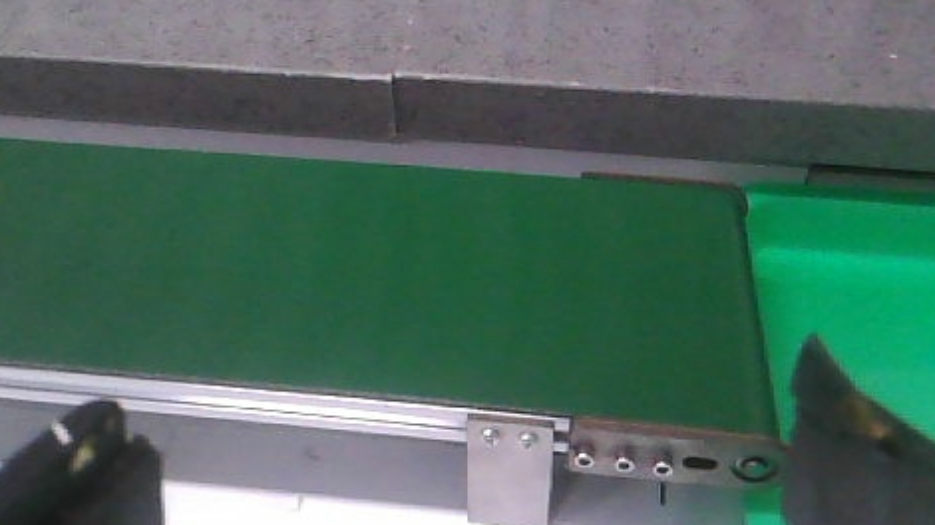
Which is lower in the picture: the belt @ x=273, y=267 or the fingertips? In the picture, the fingertips appear lower than the belt @ x=273, y=267.
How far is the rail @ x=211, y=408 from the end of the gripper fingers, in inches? It's 11.7 inches.
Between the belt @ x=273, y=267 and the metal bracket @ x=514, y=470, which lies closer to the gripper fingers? Nearer: the metal bracket
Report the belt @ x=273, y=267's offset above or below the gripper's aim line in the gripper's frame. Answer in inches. In the gripper frame, the vertical correction needed to align with the belt @ x=273, y=267 is 4.5 inches down.
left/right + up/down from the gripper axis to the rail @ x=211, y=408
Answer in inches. It's 3.9 inches to the left and 5.8 inches down in the gripper's frame.
